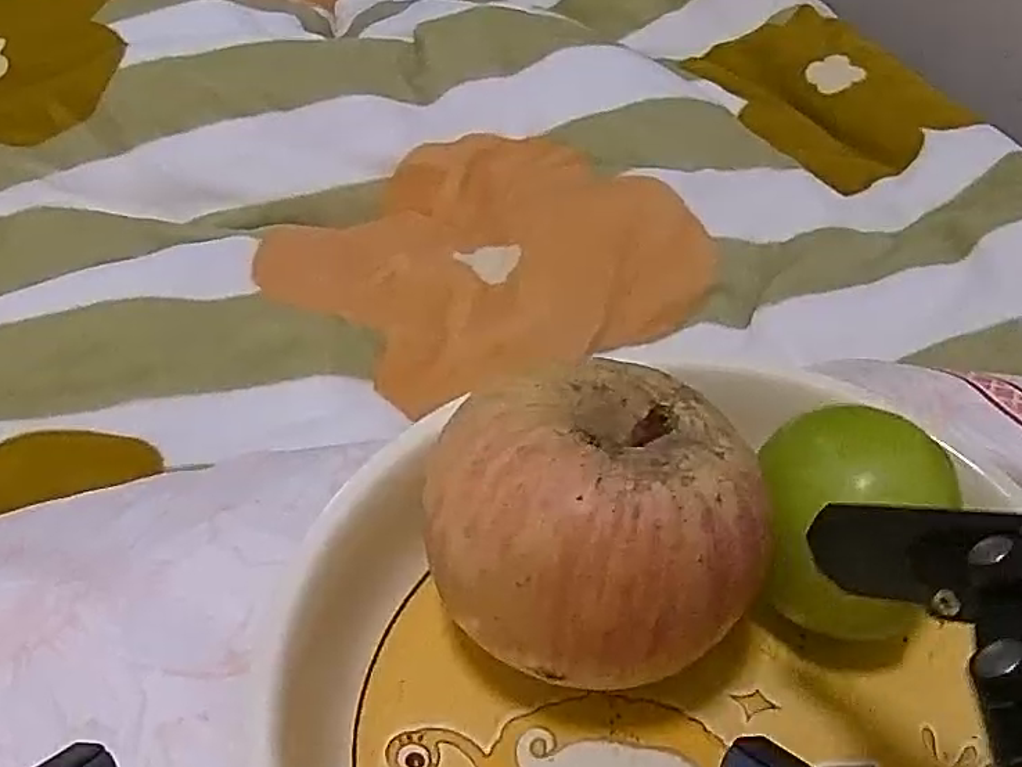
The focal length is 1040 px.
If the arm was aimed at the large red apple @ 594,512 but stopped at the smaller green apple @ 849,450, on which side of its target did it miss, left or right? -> right
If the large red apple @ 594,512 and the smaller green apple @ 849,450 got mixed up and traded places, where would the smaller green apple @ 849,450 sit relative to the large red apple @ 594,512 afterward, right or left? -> left
